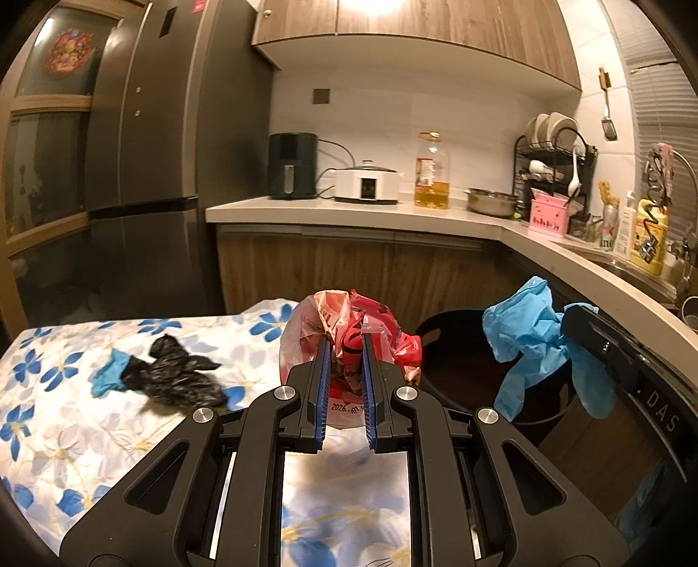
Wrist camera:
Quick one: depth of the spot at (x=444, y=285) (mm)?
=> 829 mm
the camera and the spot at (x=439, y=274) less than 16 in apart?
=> no
